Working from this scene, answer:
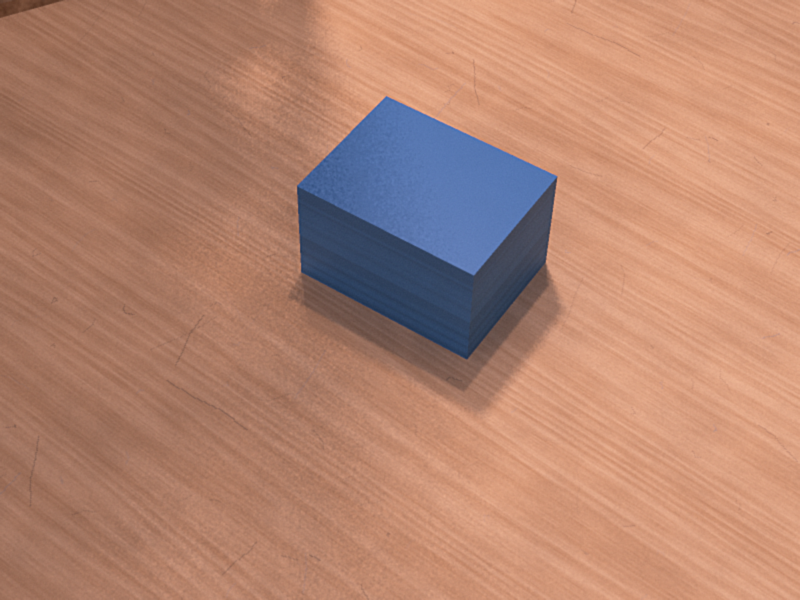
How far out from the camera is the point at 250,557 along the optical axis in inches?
15.11

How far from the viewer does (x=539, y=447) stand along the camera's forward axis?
406mm

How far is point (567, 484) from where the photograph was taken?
0.399 metres

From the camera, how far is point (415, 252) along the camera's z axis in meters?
0.405

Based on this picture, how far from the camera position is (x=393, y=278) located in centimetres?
41.9

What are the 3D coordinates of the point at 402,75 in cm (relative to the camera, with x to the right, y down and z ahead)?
(0.1, -7.3, 49.9)

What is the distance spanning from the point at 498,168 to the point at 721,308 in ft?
0.252

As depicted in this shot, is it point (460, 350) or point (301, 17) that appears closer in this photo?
point (460, 350)

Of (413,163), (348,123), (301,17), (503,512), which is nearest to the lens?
(503,512)

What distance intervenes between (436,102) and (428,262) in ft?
0.332

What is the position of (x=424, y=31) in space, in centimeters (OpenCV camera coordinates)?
(0.8, -9.0, 51.3)

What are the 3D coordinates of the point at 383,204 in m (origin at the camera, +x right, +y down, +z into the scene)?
(-0.004, -0.026, 0.413)

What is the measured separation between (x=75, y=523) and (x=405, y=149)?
0.441 ft

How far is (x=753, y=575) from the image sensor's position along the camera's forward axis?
0.383m

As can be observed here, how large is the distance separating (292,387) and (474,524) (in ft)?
0.211

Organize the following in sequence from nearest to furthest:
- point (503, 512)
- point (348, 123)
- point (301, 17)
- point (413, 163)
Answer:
1. point (503, 512)
2. point (413, 163)
3. point (348, 123)
4. point (301, 17)

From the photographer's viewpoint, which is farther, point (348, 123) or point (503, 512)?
point (348, 123)

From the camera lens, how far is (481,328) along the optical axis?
42.3 cm

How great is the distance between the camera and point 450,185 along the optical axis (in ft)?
1.370

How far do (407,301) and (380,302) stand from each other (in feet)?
0.036

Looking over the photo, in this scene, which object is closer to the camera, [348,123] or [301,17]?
[348,123]

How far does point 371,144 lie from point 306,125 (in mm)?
61

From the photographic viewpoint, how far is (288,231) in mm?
454
